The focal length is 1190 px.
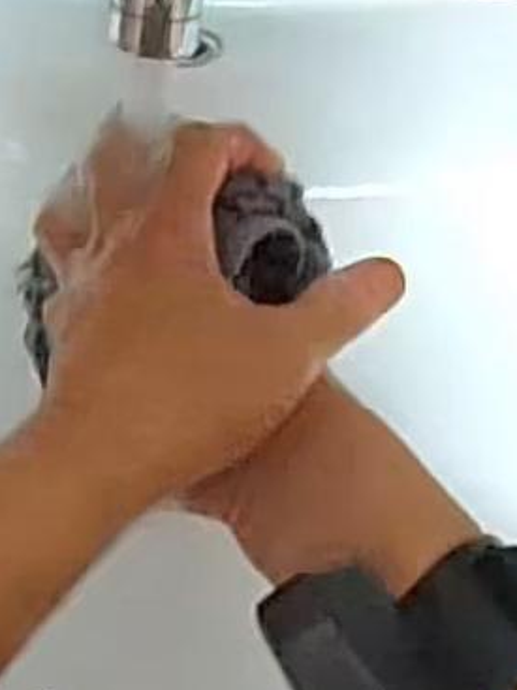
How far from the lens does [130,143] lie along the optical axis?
36.2cm

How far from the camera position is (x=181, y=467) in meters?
0.311

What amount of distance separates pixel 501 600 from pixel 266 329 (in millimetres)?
93

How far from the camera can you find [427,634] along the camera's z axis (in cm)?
32.2

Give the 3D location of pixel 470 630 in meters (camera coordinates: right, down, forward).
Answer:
(0.054, 0.072, 0.324)

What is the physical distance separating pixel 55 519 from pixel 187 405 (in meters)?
0.044

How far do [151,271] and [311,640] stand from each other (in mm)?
101

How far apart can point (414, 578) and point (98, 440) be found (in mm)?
95

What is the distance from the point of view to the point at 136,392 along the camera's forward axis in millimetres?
306

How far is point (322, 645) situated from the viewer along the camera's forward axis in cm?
30.0

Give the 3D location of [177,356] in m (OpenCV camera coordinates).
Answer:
(-0.021, 0.003, 0.312)

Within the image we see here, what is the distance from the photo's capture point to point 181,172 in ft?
1.122

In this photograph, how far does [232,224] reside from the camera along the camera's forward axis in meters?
0.346

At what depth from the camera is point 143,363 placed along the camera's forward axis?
309 millimetres

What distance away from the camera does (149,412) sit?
0.305 metres

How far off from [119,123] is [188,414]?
0.105 metres

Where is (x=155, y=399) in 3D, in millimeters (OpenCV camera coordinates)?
(-26, 13, 306)
